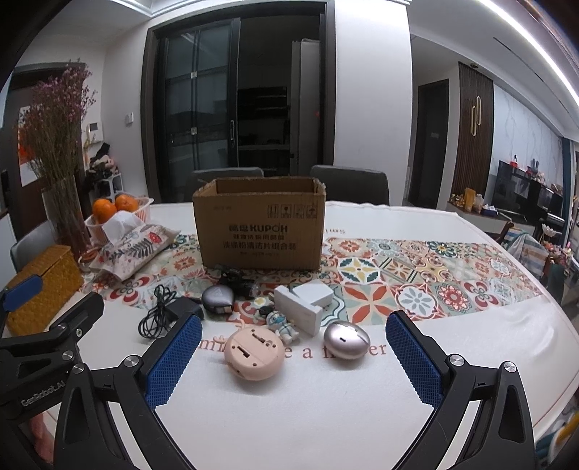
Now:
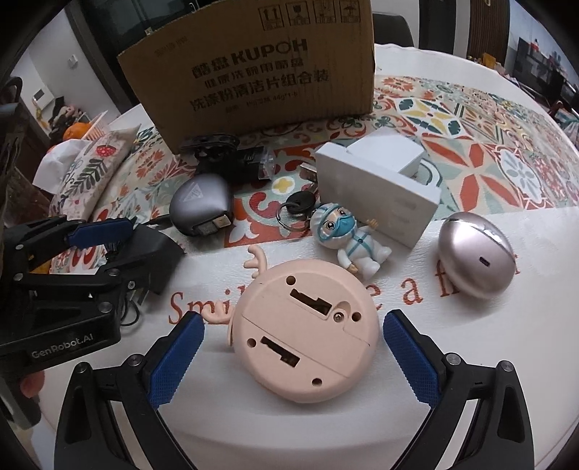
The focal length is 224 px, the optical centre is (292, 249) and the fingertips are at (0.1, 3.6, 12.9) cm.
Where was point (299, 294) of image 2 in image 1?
[255, 335]
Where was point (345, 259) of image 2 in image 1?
[278, 333]
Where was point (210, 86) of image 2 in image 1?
[235, 237]
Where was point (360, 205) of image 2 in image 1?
[289, 313]
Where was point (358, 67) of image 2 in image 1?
[312, 244]
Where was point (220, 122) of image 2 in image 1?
[235, 258]
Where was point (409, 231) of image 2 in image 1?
[309, 326]
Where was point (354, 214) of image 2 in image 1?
[286, 317]
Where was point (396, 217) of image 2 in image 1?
[303, 320]
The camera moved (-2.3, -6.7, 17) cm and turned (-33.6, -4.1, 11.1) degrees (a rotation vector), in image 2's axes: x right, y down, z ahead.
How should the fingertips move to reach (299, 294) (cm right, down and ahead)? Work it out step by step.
In image 1: (255, 335)
Lens distortion: too large to triangulate
Estimated depth ≈ 9.5 cm
Right of the camera = (x − centre x) × depth / focal length = (299 − 292) × 9.5 / 224 = 0.3 cm
Down from the camera = (y − centre y) × depth / focal length = (294 − 249) × 9.5 / 224 = 1.9 cm
Offset = (right, down, depth) − fingertips = (0.3, 1.9, 9.5) − (0.1, 3.6, 12.9) = (0.2, -1.7, -3.4) cm
Between the fingers? no
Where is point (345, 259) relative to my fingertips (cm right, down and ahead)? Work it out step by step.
In image 1: (278, 333)
Lens distortion: too large to triangulate
Estimated depth ≈ 12.2 cm
Right of the camera = (x − centre x) × depth / focal length = (345 − 292) × 12.2 / 224 = 2.9 cm
Down from the camera = (y − centre y) × depth / focal length = (259 − 249) × 12.2 / 224 = 0.5 cm
Offset = (right, down, depth) − fingertips = (2.9, 0.5, 12.2) − (0.1, 3.6, 12.9) = (2.8, -3.1, -0.7) cm
Between the fingers? no
